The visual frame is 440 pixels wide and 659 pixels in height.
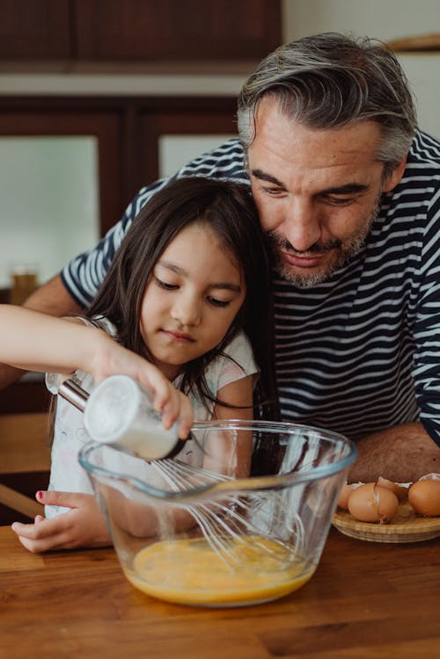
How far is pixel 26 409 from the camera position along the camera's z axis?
3.07m

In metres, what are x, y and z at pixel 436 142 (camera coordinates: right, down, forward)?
(0.40, -0.34, 1.68)

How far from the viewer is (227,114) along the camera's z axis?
3.48 meters

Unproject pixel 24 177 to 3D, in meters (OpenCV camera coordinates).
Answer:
(-0.73, -0.57, 3.43)

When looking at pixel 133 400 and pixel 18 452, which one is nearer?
pixel 133 400

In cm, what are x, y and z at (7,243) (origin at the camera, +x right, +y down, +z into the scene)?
(-79, -32, 342)

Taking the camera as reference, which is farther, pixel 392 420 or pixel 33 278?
pixel 33 278

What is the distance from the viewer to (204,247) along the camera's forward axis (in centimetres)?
131

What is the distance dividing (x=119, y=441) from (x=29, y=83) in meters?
2.73

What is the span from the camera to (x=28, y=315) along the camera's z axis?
1147 millimetres

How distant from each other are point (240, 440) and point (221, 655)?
316mm

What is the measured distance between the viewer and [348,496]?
44.7 inches

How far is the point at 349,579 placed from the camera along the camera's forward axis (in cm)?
97

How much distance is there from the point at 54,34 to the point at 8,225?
76cm

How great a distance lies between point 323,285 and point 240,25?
1.87 meters

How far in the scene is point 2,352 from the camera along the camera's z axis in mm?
1157

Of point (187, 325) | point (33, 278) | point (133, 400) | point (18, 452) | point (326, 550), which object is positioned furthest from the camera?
point (33, 278)

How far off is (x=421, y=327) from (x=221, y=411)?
40 cm

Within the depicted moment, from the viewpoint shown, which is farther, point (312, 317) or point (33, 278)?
point (33, 278)

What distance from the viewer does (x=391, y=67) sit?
1411 millimetres

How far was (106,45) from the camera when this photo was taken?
9.93 ft

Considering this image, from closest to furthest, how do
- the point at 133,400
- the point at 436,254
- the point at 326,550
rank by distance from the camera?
the point at 133,400, the point at 326,550, the point at 436,254

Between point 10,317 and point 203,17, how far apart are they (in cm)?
221
